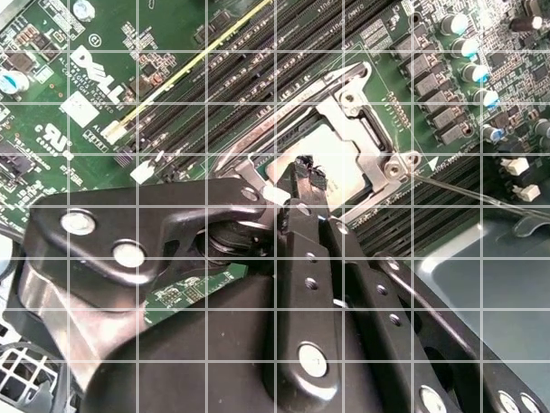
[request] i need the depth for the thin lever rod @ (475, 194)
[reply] 7.8 inches
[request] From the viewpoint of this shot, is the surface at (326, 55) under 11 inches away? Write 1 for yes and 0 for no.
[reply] 1
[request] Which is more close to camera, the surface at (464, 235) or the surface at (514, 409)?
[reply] the surface at (514, 409)
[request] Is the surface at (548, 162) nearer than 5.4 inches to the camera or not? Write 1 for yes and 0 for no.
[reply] 0
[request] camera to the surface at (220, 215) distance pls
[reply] 4.0 inches
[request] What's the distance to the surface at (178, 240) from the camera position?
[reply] 3.7 inches
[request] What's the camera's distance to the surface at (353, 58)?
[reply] 6.6 inches
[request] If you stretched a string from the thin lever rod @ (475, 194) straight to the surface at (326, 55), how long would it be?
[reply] 4.5 inches
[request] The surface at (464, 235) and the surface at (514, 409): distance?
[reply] 6.1 inches
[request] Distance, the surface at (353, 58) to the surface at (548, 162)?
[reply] 5.3 inches
